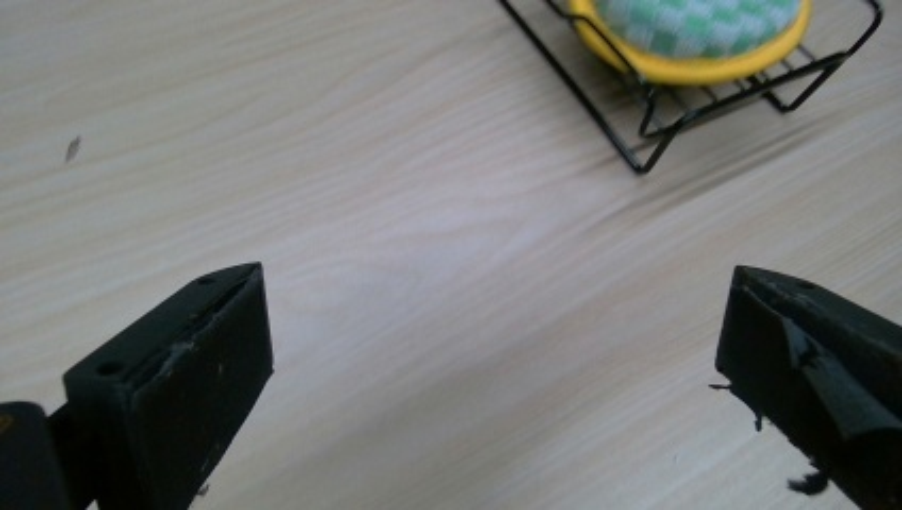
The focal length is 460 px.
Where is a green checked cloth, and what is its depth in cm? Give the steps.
Pixel: (681, 28)
Edges: (613, 29), (781, 29)
Span in pixels = 781 - 613 = 168 px
True span: about 7.5 cm
Depth = focal length * true span / span in pixels = 460 * 7.5 / 168 = 20.5 cm
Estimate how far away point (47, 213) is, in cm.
22.7
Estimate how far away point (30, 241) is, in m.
0.220
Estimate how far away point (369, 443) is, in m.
0.188
